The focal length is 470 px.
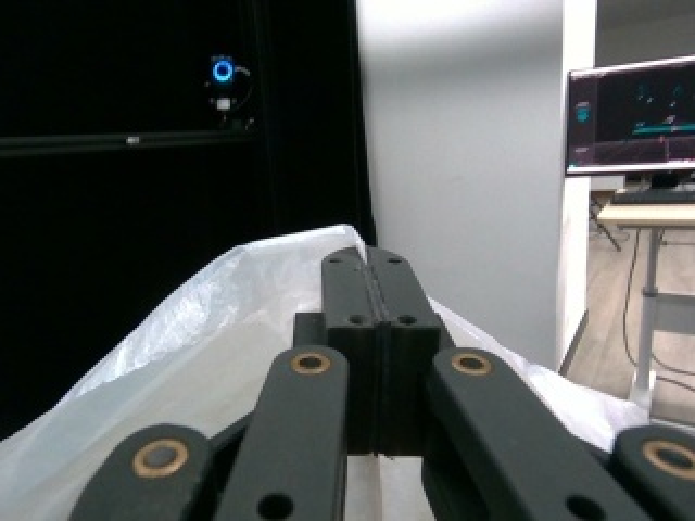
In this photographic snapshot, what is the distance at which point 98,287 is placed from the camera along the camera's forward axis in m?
1.207

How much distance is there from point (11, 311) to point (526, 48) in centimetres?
166.3

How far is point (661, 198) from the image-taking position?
1497mm

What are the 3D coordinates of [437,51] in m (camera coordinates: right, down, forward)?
(0.315, -0.740, 1.682)

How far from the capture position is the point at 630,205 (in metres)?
1.477

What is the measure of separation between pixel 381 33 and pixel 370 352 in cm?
187.9

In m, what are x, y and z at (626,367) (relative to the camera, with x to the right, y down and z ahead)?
(1.096, 0.424, 1.918)

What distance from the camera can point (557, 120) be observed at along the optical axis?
1.594m

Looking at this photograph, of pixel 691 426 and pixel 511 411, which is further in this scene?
pixel 691 426

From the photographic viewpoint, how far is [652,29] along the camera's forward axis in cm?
531.7

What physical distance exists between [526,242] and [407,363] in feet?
5.781

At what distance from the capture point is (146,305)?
1.333 m

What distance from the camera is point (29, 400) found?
1.090 metres

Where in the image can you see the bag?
(220, 326)

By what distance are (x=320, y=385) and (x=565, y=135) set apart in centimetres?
179.6

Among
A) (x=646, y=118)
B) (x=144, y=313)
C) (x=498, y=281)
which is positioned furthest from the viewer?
(x=498, y=281)

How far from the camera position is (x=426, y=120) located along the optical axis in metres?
1.766

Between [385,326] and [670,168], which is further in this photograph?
[670,168]
